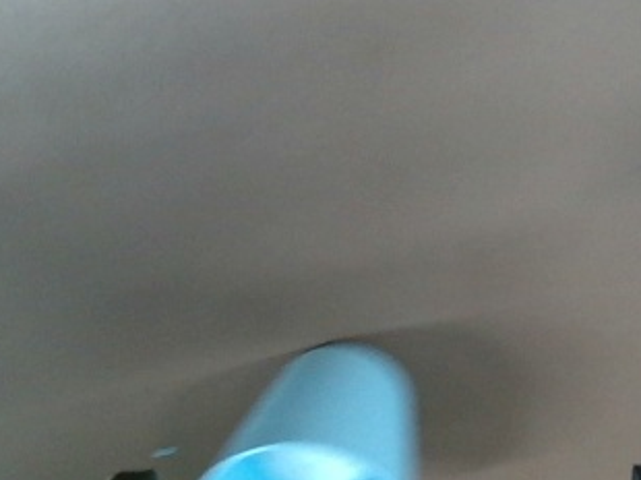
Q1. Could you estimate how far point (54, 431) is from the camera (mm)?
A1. Roughly 403 millimeters.

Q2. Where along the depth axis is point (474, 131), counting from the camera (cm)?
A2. Roughly 30.3 centimeters.

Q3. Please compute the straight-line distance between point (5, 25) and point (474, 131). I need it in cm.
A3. Roughly 18.6 centimeters.

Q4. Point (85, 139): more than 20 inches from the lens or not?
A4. Nope.

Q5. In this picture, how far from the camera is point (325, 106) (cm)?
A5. Roughly 31.2 centimeters.

